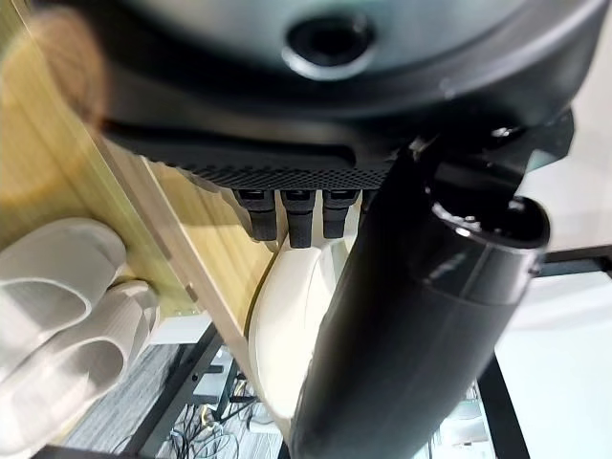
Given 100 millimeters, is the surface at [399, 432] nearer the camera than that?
yes
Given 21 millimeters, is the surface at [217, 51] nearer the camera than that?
no
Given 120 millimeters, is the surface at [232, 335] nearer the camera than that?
no
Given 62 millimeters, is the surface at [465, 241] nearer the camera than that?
yes
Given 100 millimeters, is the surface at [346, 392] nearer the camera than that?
yes
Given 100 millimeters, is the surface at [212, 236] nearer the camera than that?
no
